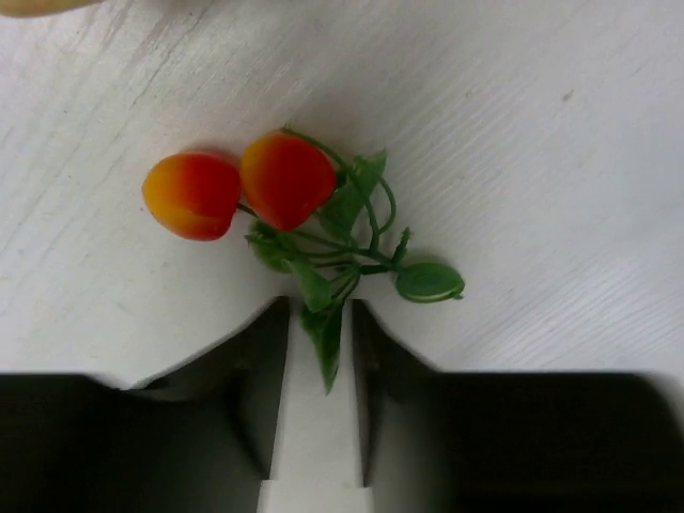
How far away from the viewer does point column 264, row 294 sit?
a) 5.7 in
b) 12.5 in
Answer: a) 5.7 in
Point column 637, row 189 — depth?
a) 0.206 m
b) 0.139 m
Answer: b) 0.139 m
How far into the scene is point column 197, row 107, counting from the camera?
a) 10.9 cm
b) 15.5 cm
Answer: a) 10.9 cm
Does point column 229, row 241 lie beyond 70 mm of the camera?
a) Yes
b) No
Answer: a) Yes
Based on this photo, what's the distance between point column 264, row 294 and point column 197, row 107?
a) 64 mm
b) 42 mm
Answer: a) 64 mm
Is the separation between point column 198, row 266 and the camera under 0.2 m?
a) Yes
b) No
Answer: a) Yes
